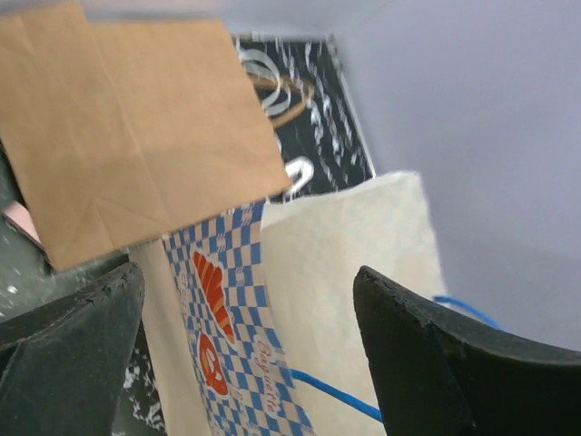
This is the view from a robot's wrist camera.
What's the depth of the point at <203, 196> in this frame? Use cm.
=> 45 centimeters
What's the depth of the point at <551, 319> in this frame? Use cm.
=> 66 centimeters
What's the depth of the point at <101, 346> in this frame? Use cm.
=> 10 centimeters
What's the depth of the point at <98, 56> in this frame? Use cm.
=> 38 centimeters
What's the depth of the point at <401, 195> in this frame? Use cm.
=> 31 centimeters
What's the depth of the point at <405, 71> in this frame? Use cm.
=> 72 centimeters
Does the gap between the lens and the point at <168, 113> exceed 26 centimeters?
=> Yes
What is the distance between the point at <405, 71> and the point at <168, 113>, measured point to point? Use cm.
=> 46 centimeters
